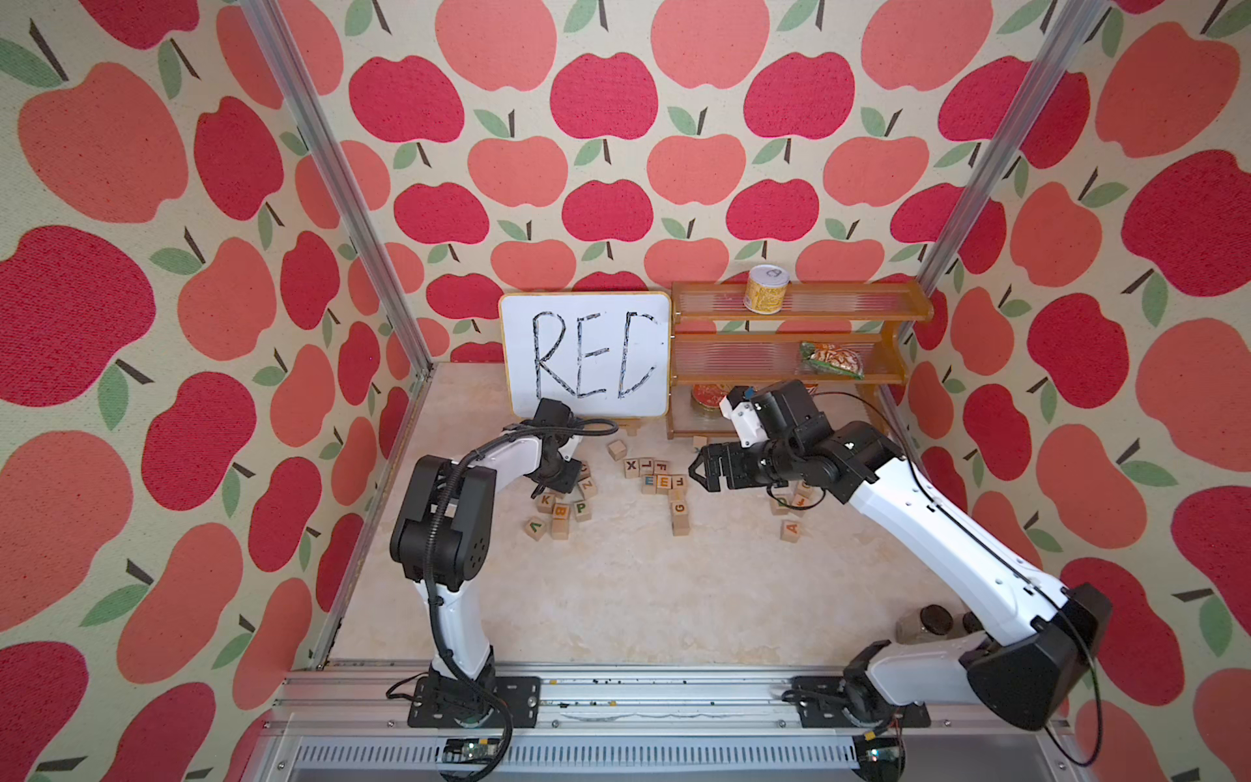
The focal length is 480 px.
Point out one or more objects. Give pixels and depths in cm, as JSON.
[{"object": "green snack bag", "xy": [834, 357], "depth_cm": 95.5}]
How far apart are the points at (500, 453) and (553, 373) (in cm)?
40.9
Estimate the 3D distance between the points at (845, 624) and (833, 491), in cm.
44.5
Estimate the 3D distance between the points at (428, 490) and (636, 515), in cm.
50.7
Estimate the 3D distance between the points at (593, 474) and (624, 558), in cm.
19.7
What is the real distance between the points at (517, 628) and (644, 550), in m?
0.265
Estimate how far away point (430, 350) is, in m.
1.238
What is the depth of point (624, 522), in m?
0.955
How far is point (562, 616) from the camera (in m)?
0.841
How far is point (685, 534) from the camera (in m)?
0.935
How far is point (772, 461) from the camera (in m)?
0.618
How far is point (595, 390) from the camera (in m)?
1.028
